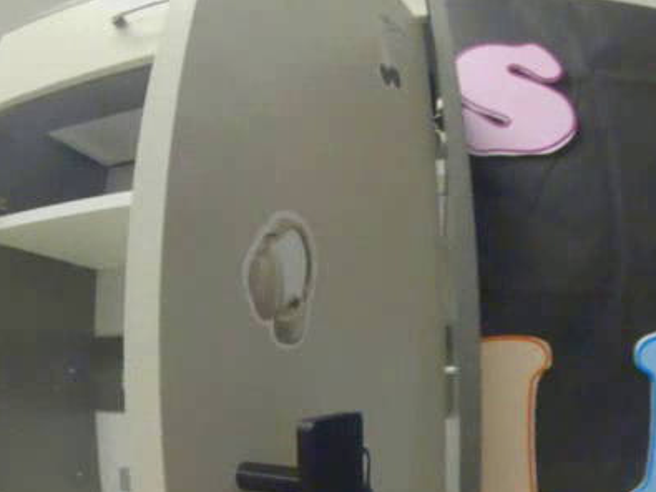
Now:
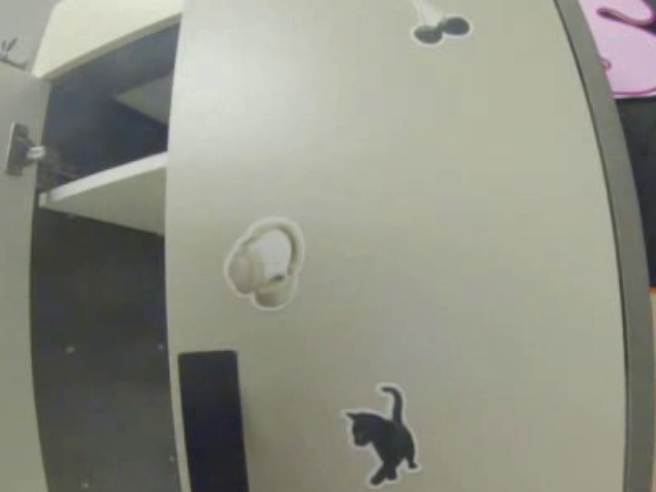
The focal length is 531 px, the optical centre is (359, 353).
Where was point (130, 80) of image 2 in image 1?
[66, 119]
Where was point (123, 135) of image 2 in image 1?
[55, 173]
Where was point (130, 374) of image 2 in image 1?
[44, 398]
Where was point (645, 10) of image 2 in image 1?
[554, 67]
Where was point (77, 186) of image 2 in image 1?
[8, 220]
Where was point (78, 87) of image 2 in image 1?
[15, 124]
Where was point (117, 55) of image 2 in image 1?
[51, 98]
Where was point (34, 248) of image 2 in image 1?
out of view
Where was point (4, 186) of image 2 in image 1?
out of view
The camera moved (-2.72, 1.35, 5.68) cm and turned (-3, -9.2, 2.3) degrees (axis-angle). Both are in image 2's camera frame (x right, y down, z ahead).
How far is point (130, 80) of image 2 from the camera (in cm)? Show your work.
Same point in image 1: (66, 119)
Lens distortion: too large to triangulate
Estimated depth ≈ 44.6 cm
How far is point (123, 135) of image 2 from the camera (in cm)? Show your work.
Same point in image 1: (55, 173)
Lens distortion: too large to triangulate
Estimated depth ≈ 52.5 cm
